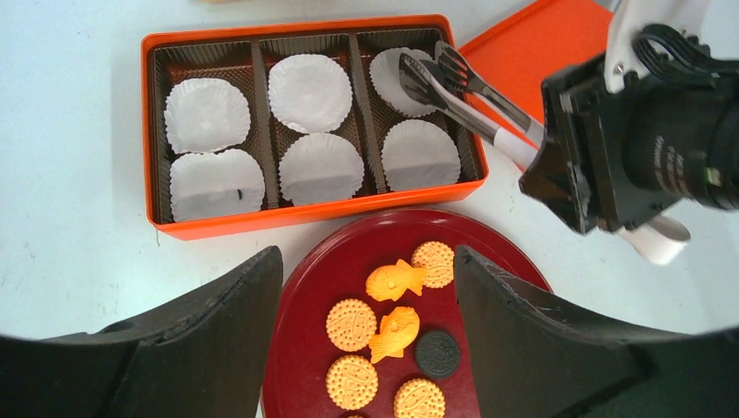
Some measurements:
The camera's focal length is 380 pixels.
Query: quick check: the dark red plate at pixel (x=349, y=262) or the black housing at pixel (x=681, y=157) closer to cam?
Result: The black housing.
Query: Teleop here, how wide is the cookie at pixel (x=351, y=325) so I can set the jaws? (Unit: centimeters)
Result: 4.6 centimeters.
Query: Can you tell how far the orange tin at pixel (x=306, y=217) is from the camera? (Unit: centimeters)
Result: 36.8 centimeters.
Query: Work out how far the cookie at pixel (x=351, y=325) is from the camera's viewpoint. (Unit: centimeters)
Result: 35.8 centimeters.
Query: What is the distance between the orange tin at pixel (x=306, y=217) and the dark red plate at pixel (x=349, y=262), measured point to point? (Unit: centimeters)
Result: 6.4 centimeters.
